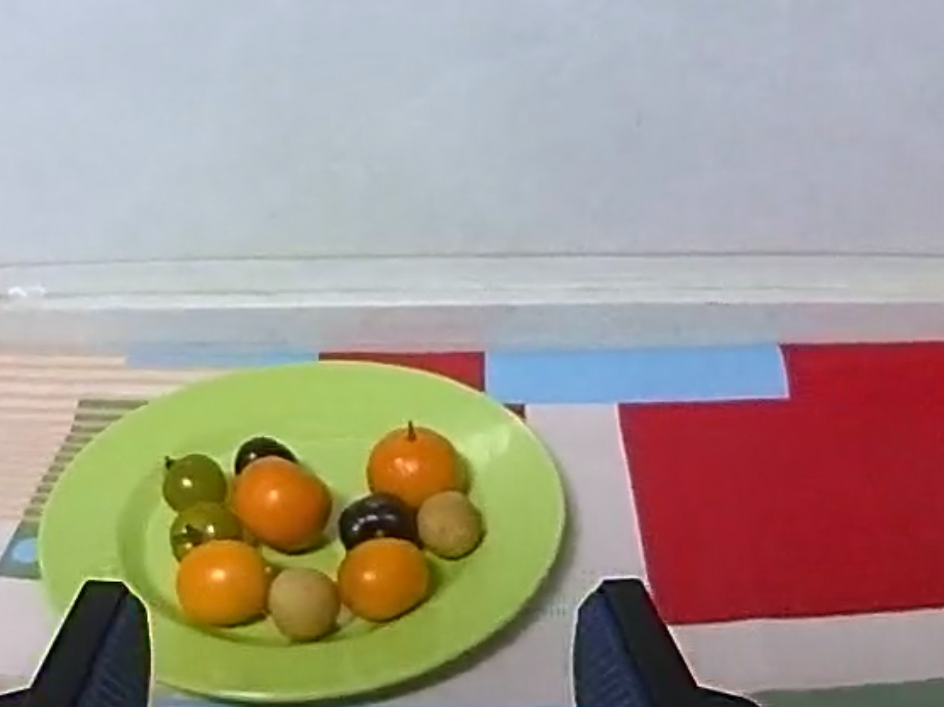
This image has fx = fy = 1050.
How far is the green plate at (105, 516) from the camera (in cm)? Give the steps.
True size ≈ 21.8 cm
Edge pixels: (39, 565), (562, 502)
Size in the image = √((562 - 39)² + (565 - 502)²) = 527 px
Distance from the camera = focal length × true size / size in the image = 1050 × 21.8 / 527 = 43.4 cm
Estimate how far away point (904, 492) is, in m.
0.431
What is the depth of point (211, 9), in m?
0.485
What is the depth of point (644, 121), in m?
0.492
